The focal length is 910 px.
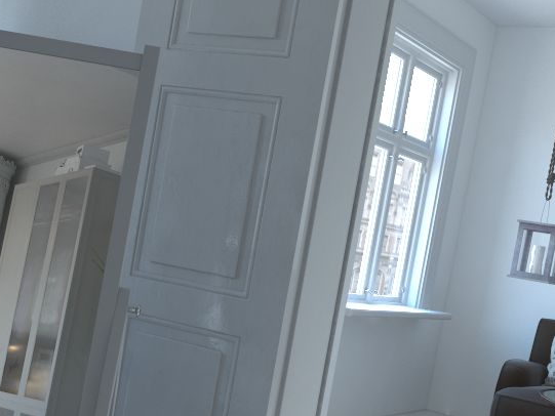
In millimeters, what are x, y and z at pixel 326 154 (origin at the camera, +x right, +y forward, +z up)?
(144, 2717, 157)

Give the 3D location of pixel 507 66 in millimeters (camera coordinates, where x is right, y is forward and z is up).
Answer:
(1624, 6642, 999)

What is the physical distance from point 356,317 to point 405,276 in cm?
76

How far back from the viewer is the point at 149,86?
2240 mm

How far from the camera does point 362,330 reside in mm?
5616

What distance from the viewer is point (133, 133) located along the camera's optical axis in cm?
223

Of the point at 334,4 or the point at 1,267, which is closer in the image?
the point at 1,267

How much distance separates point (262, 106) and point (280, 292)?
56 cm

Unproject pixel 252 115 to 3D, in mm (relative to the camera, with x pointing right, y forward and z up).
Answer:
(-74, 2729, 274)

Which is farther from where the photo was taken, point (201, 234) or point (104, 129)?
point (201, 234)

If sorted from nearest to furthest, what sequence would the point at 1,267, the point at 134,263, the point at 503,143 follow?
the point at 1,267
the point at 134,263
the point at 503,143

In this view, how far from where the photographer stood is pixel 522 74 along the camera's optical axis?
6.58 m

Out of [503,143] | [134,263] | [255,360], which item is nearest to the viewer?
[255,360]

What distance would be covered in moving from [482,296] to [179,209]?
417 cm

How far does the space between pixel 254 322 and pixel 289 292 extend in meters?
0.14

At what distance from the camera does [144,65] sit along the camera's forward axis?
2.24 meters

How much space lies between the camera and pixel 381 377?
593 cm

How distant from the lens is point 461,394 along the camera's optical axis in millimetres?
6519

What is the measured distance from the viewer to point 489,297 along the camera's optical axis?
21.3ft

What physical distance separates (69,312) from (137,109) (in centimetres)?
52

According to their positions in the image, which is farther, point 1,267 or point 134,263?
point 134,263

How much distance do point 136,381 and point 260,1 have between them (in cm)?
122

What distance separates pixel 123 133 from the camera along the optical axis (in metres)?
2.23
